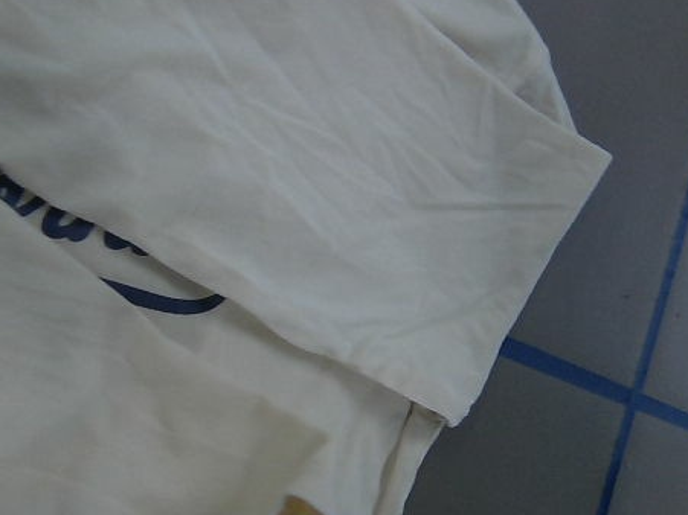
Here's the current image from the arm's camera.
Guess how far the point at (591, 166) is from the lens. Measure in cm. 35.5 centimetres
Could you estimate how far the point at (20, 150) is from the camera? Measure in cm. 20.5 centimetres
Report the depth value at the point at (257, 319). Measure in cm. 25.6 centimetres
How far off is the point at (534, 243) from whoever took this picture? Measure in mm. 337 millimetres
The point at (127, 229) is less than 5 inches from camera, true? no
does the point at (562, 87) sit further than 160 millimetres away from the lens yes
